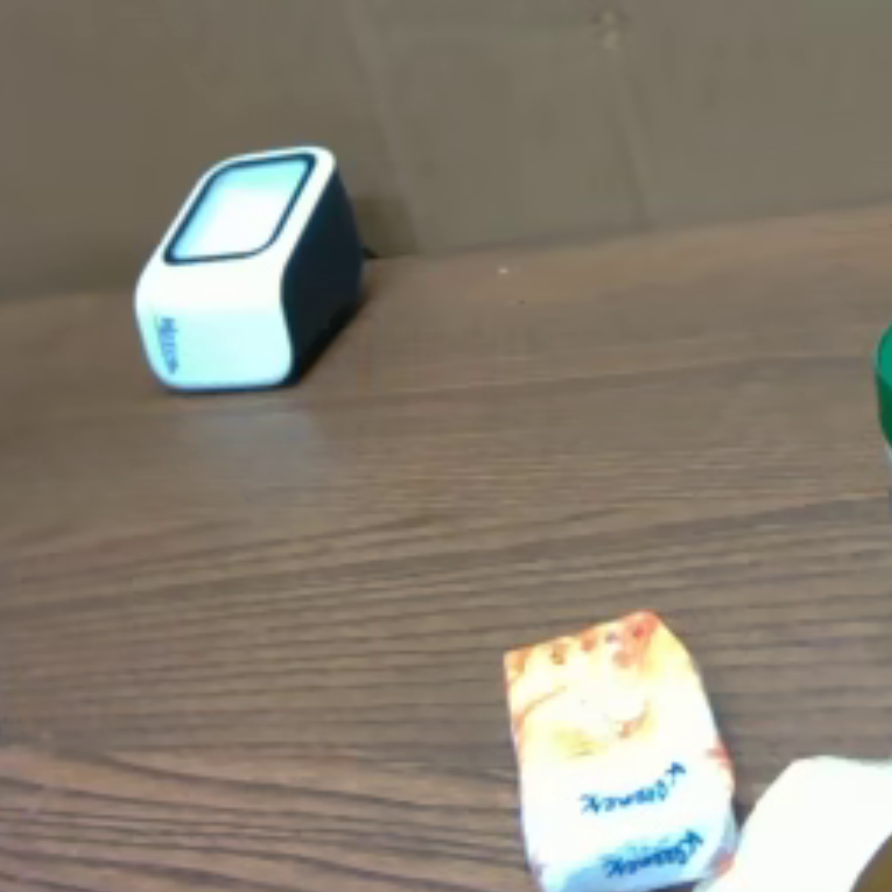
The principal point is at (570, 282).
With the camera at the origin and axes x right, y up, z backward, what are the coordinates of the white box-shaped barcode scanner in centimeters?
(-16.0, -0.2, -56.7)
